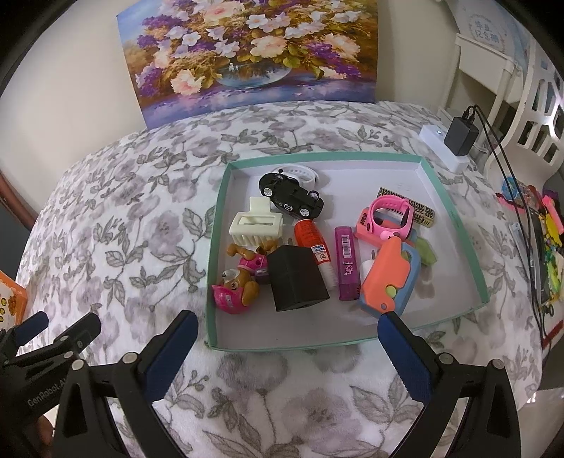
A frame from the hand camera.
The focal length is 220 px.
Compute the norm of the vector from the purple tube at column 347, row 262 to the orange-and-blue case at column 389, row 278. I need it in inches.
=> 2.2 in
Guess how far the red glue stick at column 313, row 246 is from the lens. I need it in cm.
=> 20.9 cm
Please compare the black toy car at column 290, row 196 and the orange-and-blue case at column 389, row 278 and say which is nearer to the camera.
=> the orange-and-blue case
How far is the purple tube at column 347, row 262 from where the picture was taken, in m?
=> 0.209 m
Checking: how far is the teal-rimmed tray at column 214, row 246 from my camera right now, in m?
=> 0.215 m
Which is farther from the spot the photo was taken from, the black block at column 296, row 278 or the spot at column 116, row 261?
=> the spot at column 116, row 261
